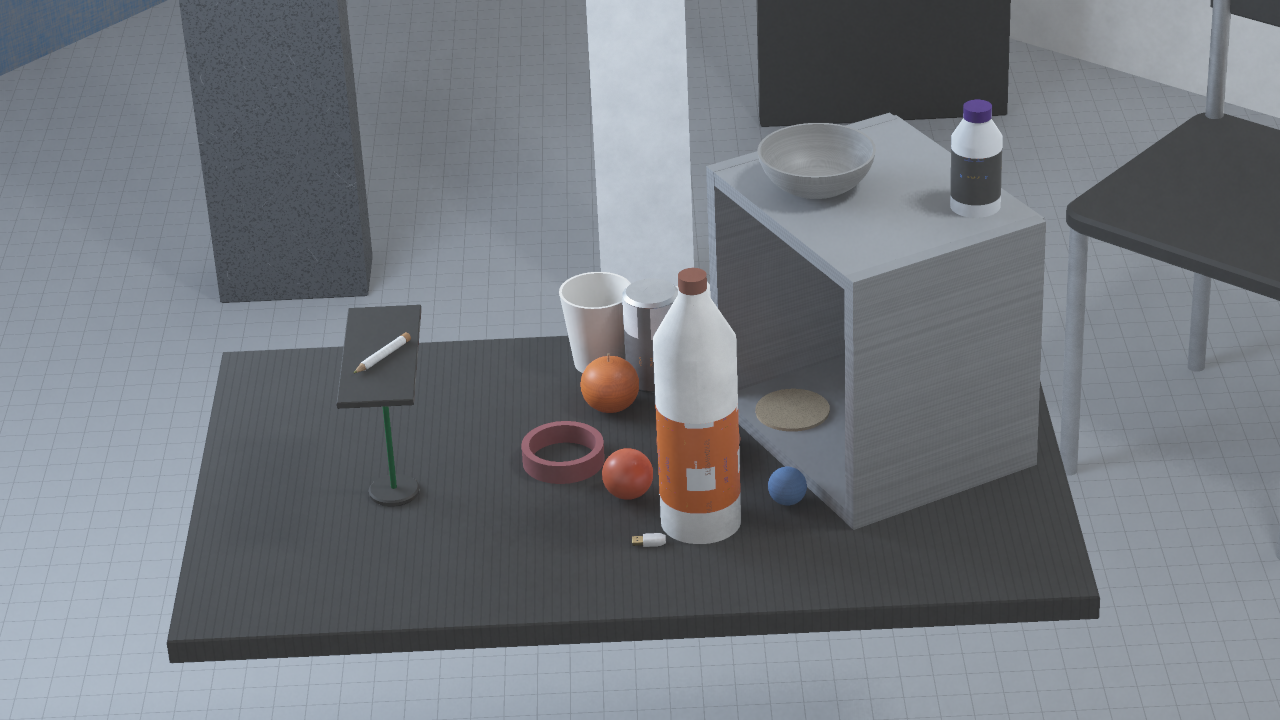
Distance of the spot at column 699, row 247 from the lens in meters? 5.05 metres
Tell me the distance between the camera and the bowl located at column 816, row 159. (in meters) 3.13 metres
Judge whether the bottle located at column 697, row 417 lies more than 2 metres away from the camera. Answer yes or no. Yes
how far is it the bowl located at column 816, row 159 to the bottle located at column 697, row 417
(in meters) 0.35 metres
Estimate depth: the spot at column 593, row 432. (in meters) 3.22 metres
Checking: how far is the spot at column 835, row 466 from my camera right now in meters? 3.16 metres
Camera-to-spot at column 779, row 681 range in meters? 3.98 metres
